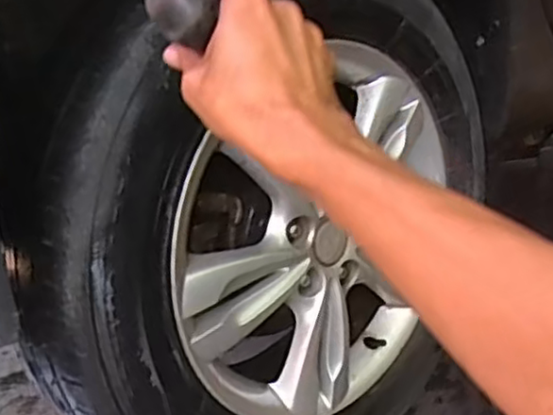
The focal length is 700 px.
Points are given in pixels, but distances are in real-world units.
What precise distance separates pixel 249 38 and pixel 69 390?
43.7 cm

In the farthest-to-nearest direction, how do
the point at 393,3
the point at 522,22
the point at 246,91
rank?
1. the point at 522,22
2. the point at 393,3
3. the point at 246,91

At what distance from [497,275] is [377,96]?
0.593 meters

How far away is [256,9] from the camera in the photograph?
0.412 m

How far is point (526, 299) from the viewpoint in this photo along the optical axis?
0.298 metres

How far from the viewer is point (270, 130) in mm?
381

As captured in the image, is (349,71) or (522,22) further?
(522,22)

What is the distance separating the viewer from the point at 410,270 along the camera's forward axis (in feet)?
1.117

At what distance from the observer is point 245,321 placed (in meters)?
0.758

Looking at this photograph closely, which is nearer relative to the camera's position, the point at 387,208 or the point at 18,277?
the point at 387,208

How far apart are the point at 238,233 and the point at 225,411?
0.670 ft

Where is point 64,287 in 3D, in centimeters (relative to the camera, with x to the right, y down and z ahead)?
(-18.7, 7.1, 62.4)

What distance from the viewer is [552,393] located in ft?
0.958

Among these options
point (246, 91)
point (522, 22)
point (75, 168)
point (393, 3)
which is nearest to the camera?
point (246, 91)

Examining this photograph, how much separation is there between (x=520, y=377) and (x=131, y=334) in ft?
1.413

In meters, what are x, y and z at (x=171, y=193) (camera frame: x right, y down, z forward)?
(-0.099, -0.012, 0.669)

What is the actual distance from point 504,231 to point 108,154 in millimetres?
401

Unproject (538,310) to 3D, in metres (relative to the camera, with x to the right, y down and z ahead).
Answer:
(0.114, 0.045, 0.294)

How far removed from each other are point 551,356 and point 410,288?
0.077m

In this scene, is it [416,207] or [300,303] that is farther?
[300,303]

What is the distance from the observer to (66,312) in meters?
0.628

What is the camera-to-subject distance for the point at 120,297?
0.642m

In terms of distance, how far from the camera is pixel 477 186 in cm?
100.3
